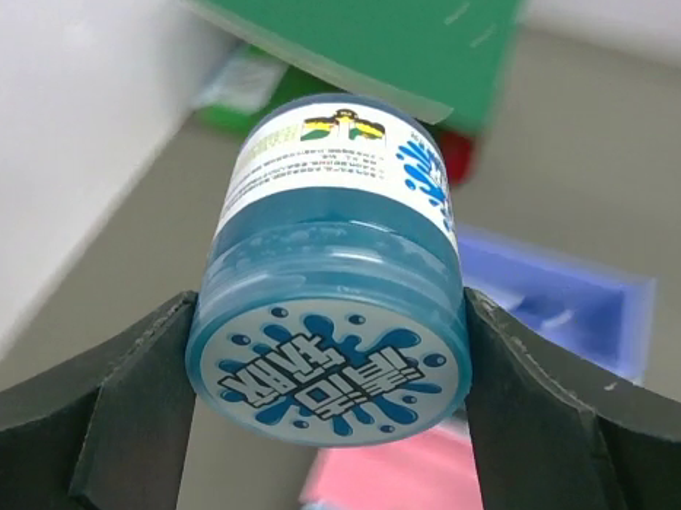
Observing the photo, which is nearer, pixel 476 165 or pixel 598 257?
pixel 598 257

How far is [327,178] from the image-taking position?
4.87 inches

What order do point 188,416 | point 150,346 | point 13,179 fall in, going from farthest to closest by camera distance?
point 13,179 > point 188,416 > point 150,346

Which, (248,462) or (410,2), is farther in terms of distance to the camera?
(410,2)

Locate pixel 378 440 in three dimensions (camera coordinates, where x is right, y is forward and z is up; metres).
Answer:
(0.009, 0.138, -0.044)

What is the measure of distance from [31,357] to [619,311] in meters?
0.491

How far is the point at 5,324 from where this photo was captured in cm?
46.9

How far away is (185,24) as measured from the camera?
53.5cm

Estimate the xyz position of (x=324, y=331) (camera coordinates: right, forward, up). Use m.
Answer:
(-0.003, 0.111, -0.015)

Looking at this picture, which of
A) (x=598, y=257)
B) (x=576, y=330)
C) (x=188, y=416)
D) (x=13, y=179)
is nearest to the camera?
(x=188, y=416)

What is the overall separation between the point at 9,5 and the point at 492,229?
1.360 ft

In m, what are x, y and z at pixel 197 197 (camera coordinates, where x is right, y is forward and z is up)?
(-0.140, 0.553, 0.057)

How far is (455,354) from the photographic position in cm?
11.5

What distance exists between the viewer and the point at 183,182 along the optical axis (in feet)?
1.846

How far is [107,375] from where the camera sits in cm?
9.0

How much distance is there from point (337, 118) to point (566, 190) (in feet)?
1.473

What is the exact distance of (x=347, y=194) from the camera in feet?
0.396

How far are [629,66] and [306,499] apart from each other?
1.751 feet

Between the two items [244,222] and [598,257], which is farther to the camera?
[598,257]

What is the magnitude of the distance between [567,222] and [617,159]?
0.298 ft

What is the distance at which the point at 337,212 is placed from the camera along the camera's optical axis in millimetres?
117

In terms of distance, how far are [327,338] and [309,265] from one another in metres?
0.016

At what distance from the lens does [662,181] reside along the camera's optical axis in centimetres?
53.2
